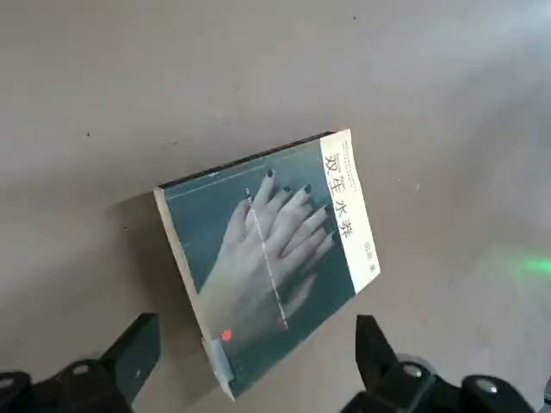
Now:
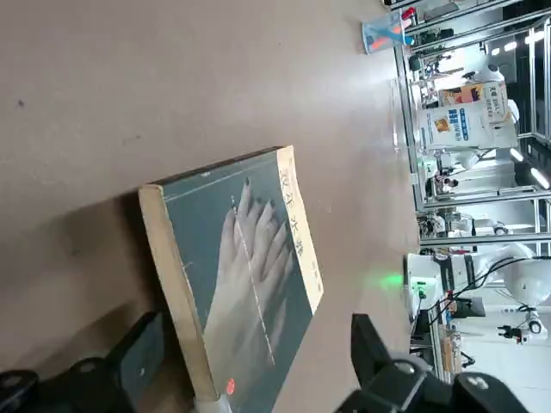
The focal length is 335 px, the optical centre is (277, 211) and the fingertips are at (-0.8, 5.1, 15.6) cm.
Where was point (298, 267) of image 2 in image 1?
[340, 247]
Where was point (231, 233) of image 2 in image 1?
[242, 219]
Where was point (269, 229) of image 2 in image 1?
[298, 213]
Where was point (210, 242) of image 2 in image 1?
[216, 226]
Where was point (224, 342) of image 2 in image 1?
[221, 304]
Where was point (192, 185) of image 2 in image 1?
[195, 185]
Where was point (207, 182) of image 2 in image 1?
[213, 181]
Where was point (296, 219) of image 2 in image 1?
[345, 202]
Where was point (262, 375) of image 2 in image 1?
[269, 333]
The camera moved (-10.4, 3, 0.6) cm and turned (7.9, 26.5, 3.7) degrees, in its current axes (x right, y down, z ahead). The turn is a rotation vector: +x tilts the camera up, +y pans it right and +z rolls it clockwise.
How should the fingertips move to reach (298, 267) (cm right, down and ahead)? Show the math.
In image 1: (340, 247)
Lens distortion: small
Corrected for the turn = (340, 247) rotated by (-7.9, -26.5, -3.7) degrees = (185, 298)
Disparity in x = 185 - 298 = -113 px
Pixels from centre = 185 - 277 = -92 px
Depth = (focal length · move right - pixels from centre · move ahead) / disparity = (335 · (-10.4) - (-92) · 0.6) / (-113) = (-3484 - (-55.2)) / (-113) = -3428.8 / (-113) = 30.3 cm
Right of the camera = (x - centre x) · depth / focal length = (298 - 277) · 30.3 / 335 = 1.9 cm
Down from the camera = (y - centre y) · depth / focal length = (267 - 211) · 30.3 / 335 = 5.1 cm
Offset = (right, down, depth) - fingertips = (1.9, 5.1, 30.3) - (-0.8, 5.1, 15.6) = (2.7, 0.0, 14.7) cm
Is that point where the fingertips would close? no
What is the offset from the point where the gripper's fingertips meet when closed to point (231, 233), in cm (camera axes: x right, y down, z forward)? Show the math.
In image 1: (242, 219)
Lens distortion: small
Corrected for the turn = (242, 219) rotated by (-7.9, -26.5, -3.7) degrees = (64, 281)
Disparity in x = 64 - 231 = -167 px
Pixels from centre = 64 - 277 = -213 px
Depth = (focal length · move right - pixels from centre · move ahead) / disparity = (335 · (-10.4) - (-213) · 0.6) / (-167) = (-3484 - (-127.8)) / (-167) = -3356.2 / (-167) = 20.1 cm
Right of the camera = (x - centre x) · depth / focal length = (231 - 277) · 20.1 / 335 = -2.8 cm
Down from the camera = (y - centre y) · depth / focal length = (233 - 211) · 20.1 / 335 = 1.3 cm
Offset = (right, down, depth) - fingertips = (-2.8, 1.3, 20.1) - (-0.8, 5.1, 15.6) = (-2.0, -3.8, 4.5) cm
Is that point where the fingertips would close? no
